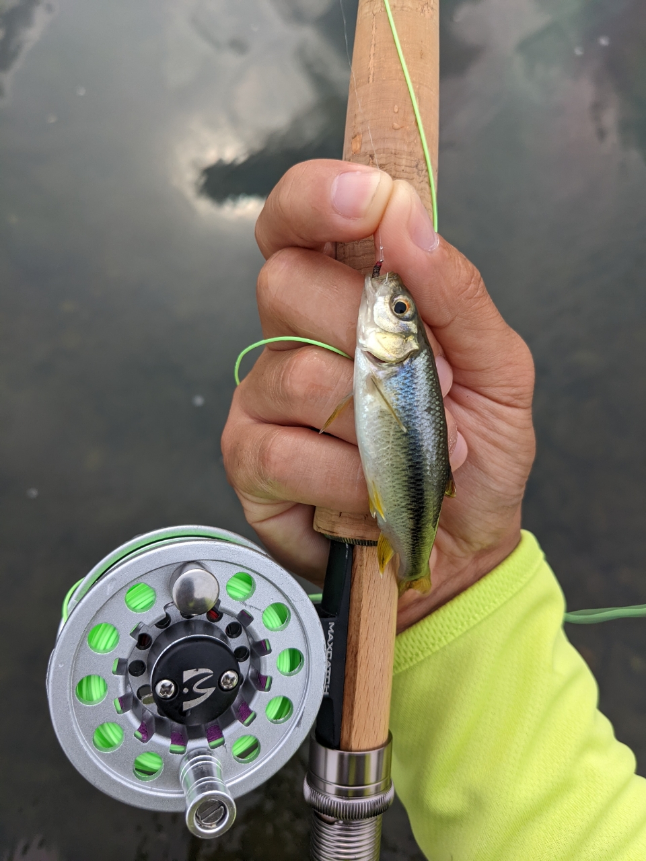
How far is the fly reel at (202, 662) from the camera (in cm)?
17.1
